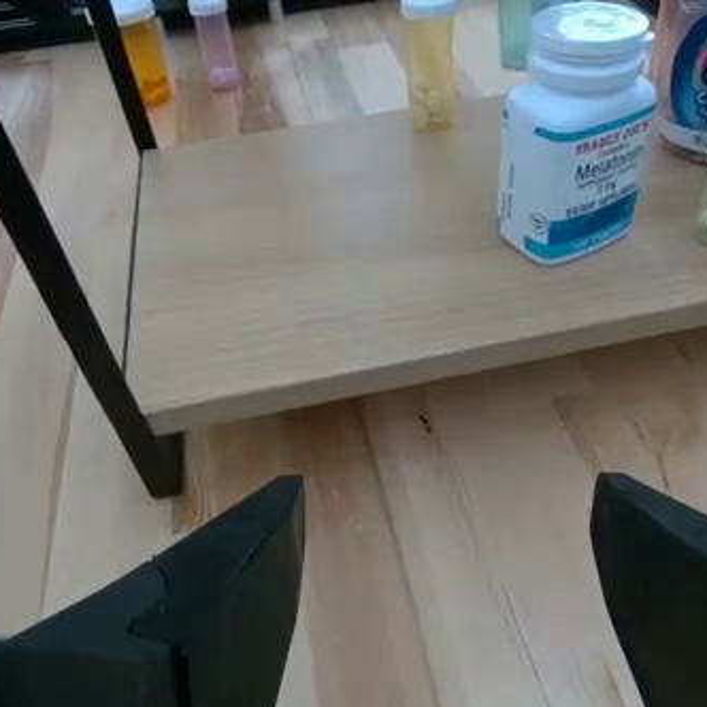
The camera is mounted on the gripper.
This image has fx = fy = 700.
- For the gripper to line up with the yellowish bottle at (x=429, y=56), what vertical move in the gripper's frame is needed? Reply in plain English.
- Should be 0.087 m up.
- Give me the depth of the small white-capped bottle at (x=580, y=113). Reply in plain English.
- Depth: 0.235 m.
- how about the small white-capped bottle at (x=580, y=113), up or down from the gripper's centerline in the gripper cam? Reply in plain English.
- Up, in its own frame.
